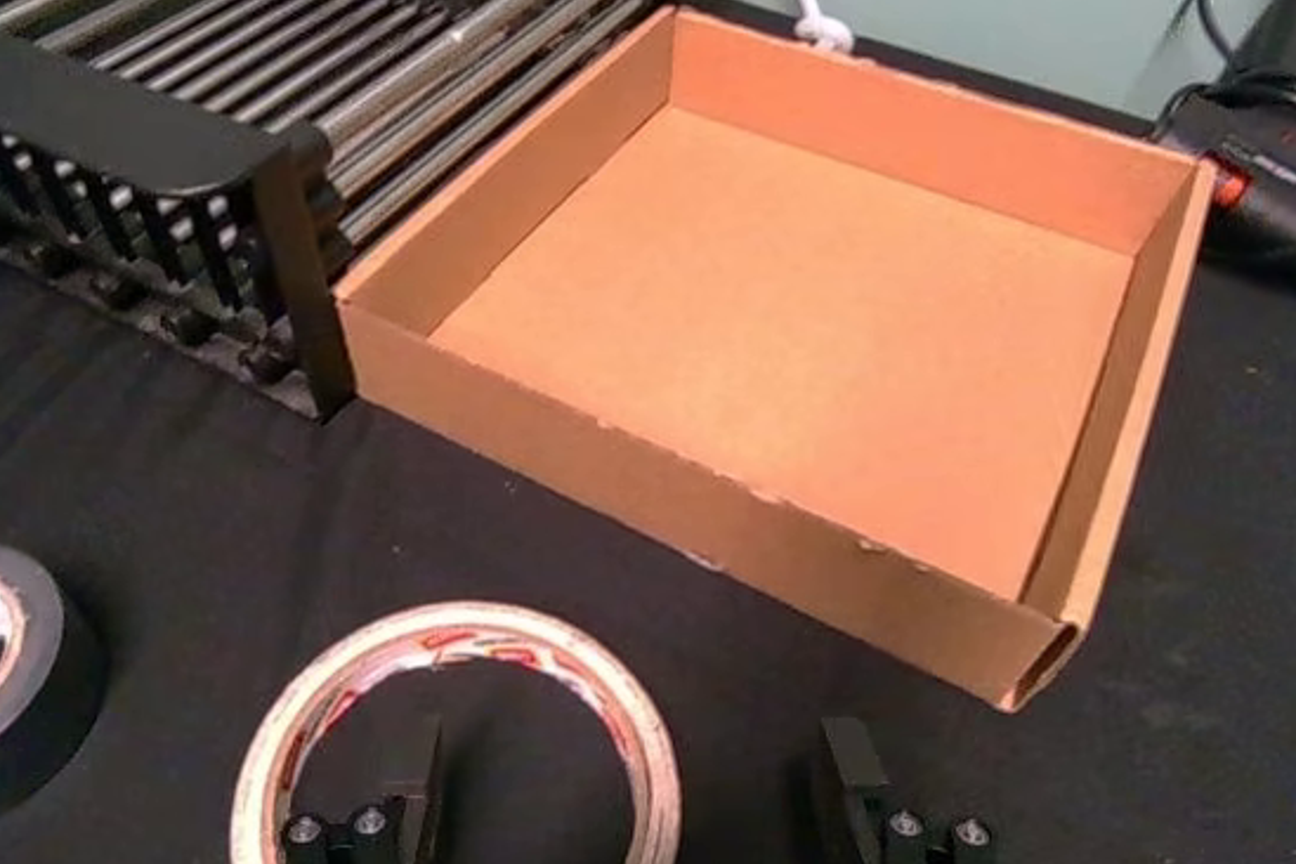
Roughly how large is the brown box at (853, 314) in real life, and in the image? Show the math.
Physical size: about 20.2 cm
Endpoints: (498, 142), (1139, 454)
Size in the image = sqrt((1139 - 498)^2 + (454 - 142)^2) = 713 px
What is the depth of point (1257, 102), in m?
0.306
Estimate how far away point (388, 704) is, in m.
0.218
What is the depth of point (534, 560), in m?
0.244
